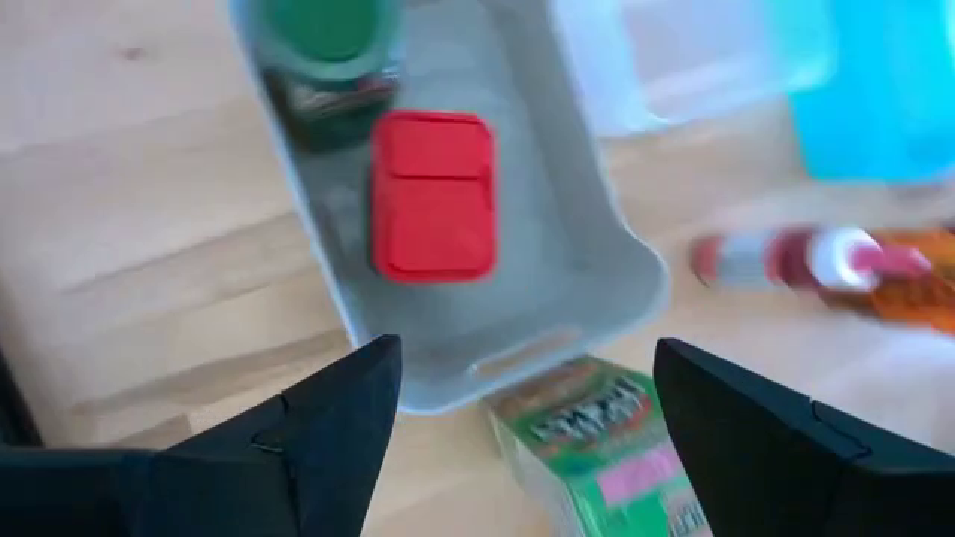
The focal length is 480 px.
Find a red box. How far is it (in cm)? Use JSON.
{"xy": [433, 196], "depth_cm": 18.4}
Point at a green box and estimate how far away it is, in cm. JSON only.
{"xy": [605, 437], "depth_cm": 18.7}
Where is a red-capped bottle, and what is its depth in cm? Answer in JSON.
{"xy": [784, 260], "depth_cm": 24.9}
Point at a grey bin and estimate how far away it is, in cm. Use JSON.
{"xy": [597, 254], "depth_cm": 26.4}
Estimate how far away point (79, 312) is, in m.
0.228
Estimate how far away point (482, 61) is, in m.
0.271
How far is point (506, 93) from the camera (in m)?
0.275
